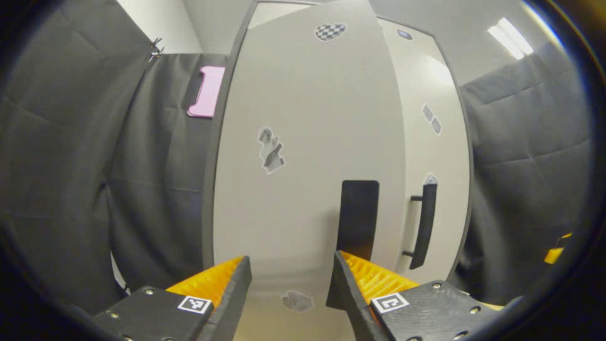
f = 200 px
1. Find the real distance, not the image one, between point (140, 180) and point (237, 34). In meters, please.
approximately 0.757 m
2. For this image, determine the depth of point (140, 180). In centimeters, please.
approximately 65.3 cm
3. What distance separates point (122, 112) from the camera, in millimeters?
approximately 622 mm
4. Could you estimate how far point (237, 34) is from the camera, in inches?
approximately 13.1 in
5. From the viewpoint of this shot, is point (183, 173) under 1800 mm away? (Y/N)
Y
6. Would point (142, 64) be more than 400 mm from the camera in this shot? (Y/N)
Y
